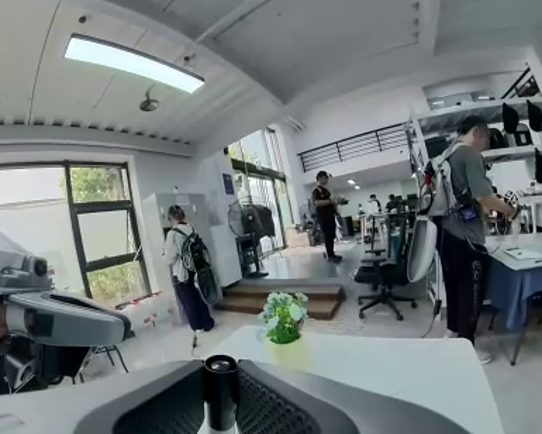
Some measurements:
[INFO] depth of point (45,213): 5.8 feet
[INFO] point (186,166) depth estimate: 12.1 feet
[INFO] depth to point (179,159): 11.7 feet
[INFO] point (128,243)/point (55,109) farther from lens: point (128,243)
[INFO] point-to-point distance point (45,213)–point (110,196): 3.2 feet
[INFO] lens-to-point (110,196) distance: 8.6 feet
